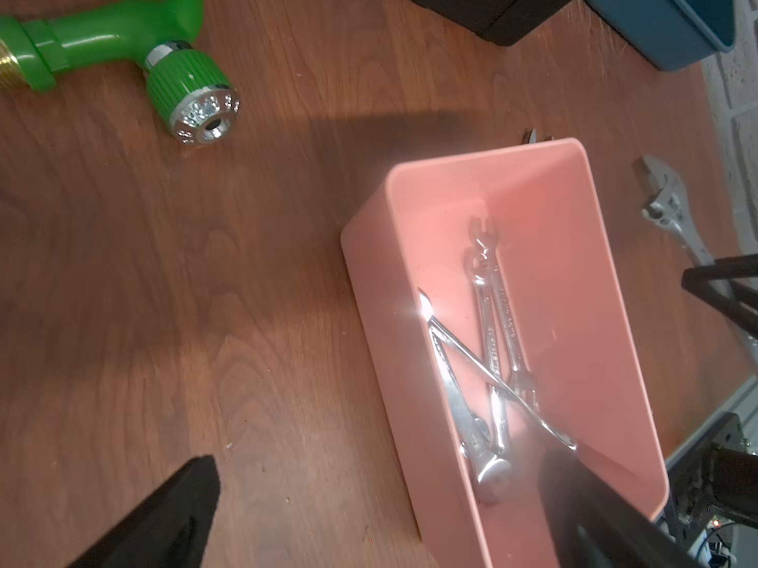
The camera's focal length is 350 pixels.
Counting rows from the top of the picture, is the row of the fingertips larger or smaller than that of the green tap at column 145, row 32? Larger.
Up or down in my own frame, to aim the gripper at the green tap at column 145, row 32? Up.
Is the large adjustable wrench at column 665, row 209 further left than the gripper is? No.
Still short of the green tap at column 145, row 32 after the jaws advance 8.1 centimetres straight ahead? Yes.
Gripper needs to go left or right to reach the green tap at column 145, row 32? Left.
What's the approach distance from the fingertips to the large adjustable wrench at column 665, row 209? 21.6 centimetres.
